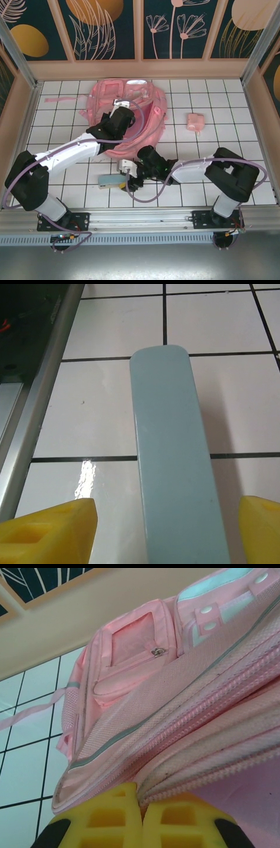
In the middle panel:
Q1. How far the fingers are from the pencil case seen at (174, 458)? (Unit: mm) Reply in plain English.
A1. The pencil case seen at (174, 458) is located 22 millimetres from the end effector's fingertips.

